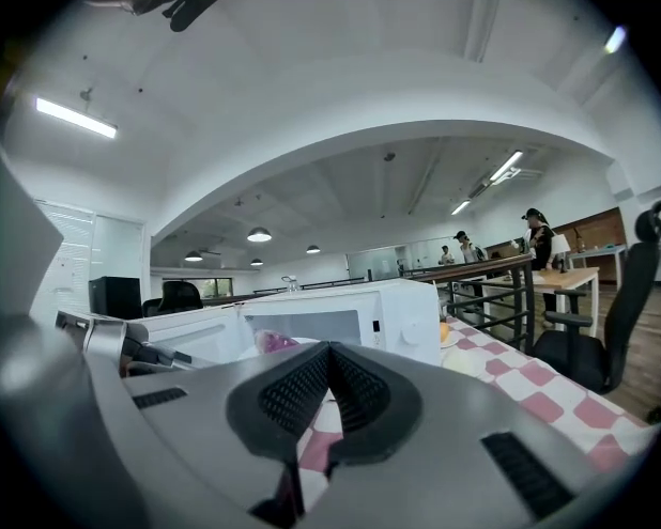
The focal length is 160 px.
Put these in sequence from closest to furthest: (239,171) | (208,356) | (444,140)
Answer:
(208,356), (239,171), (444,140)

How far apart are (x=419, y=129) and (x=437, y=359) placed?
1.59 metres

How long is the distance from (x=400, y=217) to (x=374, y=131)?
12.622 ft

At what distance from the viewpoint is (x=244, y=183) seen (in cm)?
145.5

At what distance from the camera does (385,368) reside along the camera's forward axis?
0.228 ft

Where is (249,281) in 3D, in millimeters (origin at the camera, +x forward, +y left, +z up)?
(4914, 2636, -555)

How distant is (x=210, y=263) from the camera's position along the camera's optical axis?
458.7 cm

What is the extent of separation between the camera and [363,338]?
28.7cm

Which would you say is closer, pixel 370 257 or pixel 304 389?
pixel 304 389

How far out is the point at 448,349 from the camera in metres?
0.39

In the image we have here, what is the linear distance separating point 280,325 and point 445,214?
5.52 meters

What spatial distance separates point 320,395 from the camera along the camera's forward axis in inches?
3.54

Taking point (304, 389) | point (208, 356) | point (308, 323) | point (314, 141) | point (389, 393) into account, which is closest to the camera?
point (389, 393)

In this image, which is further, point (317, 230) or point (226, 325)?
point (317, 230)

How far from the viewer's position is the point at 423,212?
4.37 meters

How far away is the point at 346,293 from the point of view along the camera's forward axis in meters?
0.30

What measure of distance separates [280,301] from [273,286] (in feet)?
15.81

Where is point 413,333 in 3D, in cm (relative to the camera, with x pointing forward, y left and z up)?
(23.3, -13.5, -11.4)

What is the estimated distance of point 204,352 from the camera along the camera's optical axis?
0.849ft

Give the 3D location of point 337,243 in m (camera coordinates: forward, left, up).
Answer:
(4.692, -0.204, 0.632)

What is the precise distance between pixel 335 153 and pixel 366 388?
159.5cm

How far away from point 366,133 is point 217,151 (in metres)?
1.75

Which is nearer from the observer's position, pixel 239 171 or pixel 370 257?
pixel 239 171
